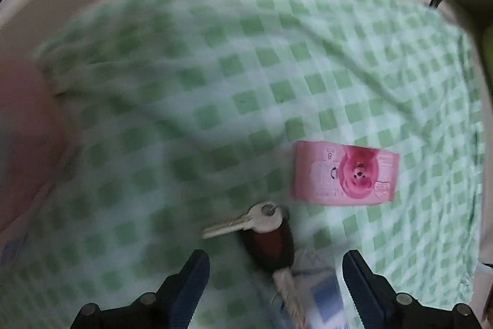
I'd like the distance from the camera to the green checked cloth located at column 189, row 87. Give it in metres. It's roughly 0.121 metres from the lens.
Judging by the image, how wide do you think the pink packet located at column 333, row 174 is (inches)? I'd estimate 1.6 inches.
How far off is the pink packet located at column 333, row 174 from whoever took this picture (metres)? 0.144 metres.
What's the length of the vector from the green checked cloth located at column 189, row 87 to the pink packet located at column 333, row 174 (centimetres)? Looks like 10.9 centimetres.
